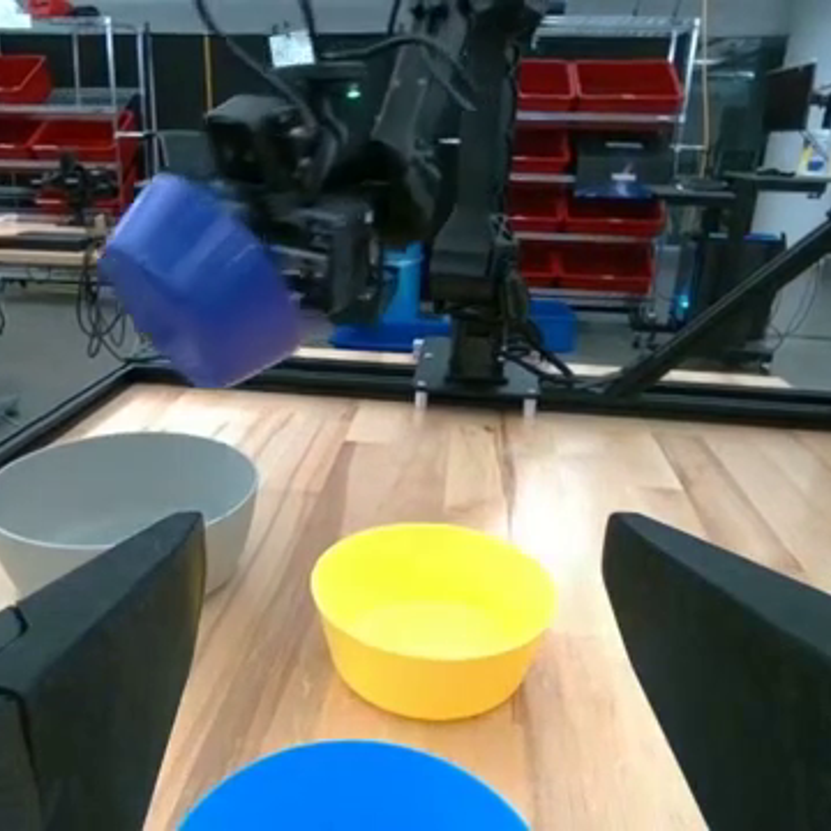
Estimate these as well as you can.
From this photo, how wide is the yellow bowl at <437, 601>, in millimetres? 105 mm
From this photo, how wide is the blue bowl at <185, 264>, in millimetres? 102 mm
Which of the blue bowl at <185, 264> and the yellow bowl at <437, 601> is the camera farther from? The yellow bowl
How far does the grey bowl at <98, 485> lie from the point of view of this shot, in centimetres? 49 cm
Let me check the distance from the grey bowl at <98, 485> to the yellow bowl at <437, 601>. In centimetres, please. 23 cm
